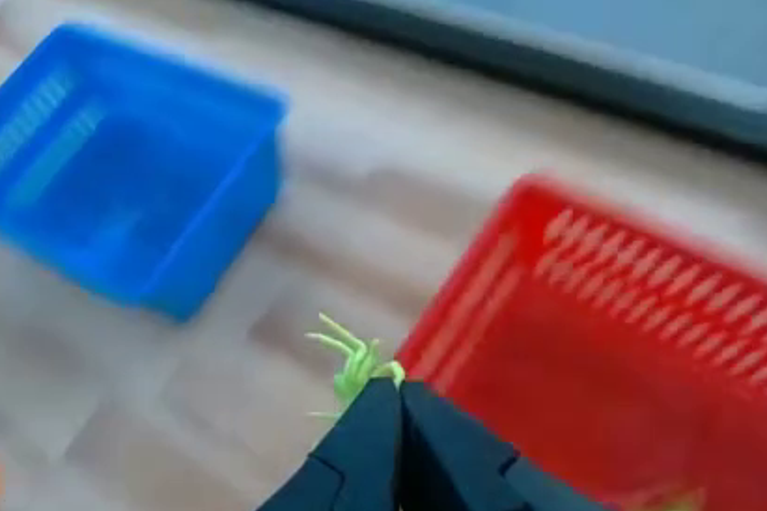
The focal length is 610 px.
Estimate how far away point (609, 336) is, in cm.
25.7
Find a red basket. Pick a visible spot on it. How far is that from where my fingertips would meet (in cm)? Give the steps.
Where the fingertips would meet: pixel (405, 407), depth ≈ 10.9 cm
Red basket: pixel (667, 377), depth ≈ 24.6 cm
Ahead = object depth - fingertip depth = 24.6 - 10.9 = 13.7 cm
Right of the fingertips ≈ 12.0 cm
Down from the fingertips ≈ 1.2 cm
Straight-line distance = √(ahead² + right² + down²) = √(13.7² + 12.0² + 1.2²) = 18.3 cm
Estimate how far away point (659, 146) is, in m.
0.294
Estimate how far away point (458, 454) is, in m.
0.076
